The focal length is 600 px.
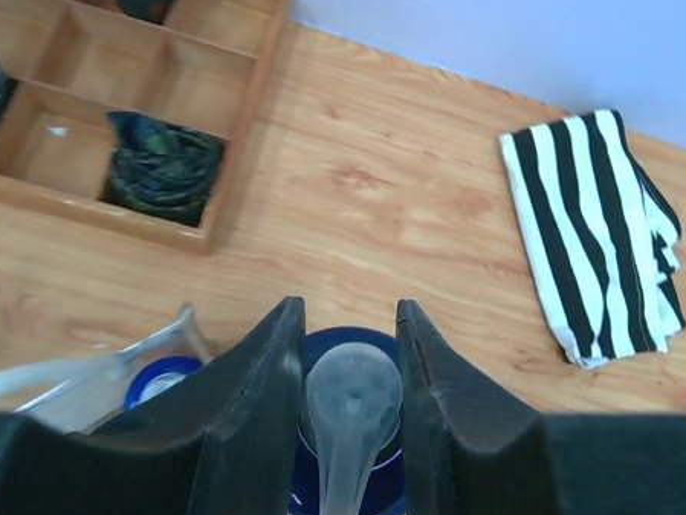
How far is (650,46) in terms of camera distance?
1.677ft

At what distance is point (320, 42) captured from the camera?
1.948 ft

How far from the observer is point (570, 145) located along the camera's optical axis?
568 millimetres

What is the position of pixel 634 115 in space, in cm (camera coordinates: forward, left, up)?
(60.3, -30.8, 15.0)

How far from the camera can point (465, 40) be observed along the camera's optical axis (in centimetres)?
56.4

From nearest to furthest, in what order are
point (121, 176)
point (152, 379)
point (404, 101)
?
point (152, 379), point (121, 176), point (404, 101)

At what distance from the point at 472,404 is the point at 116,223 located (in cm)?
44.8

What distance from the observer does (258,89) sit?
1.740 ft

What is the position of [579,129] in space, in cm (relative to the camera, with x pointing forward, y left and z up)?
(57.2, -23.5, 12.8)

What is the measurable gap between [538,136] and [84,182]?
1.361ft

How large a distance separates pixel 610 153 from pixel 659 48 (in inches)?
4.18

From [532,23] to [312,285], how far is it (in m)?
0.308

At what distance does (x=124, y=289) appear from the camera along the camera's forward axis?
0.492 m

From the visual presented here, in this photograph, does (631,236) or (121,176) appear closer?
(121,176)

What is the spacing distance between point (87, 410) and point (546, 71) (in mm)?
498

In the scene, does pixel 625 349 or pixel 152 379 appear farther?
pixel 625 349

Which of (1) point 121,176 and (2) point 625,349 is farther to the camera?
(2) point 625,349

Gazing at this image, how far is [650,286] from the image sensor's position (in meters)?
0.550

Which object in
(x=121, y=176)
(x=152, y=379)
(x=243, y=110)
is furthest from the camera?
(x=243, y=110)

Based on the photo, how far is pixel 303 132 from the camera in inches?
22.09

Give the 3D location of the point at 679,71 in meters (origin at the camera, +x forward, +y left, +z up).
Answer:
(0.530, -0.315, 0.175)

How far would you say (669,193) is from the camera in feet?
2.010

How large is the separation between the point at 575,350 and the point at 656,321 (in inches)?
3.75
